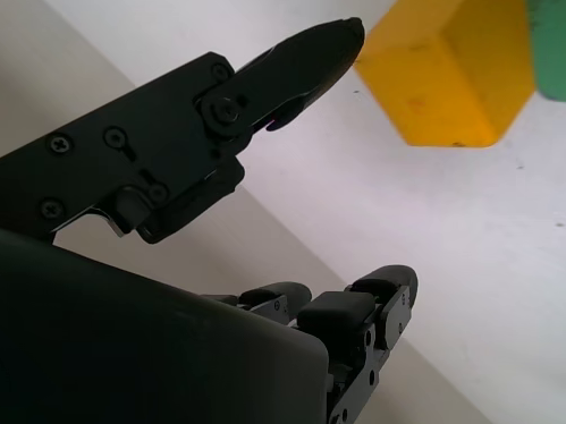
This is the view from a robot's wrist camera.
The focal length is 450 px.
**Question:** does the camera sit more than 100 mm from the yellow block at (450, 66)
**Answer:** yep

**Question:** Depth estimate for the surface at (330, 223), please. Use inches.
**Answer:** 22.3 in

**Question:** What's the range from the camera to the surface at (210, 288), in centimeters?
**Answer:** 77.3 cm

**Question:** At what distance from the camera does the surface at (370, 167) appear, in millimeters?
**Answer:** 364 mm

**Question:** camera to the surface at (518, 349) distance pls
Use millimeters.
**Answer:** 464 mm

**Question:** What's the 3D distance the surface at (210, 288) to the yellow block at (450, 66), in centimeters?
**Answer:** 67.5 cm

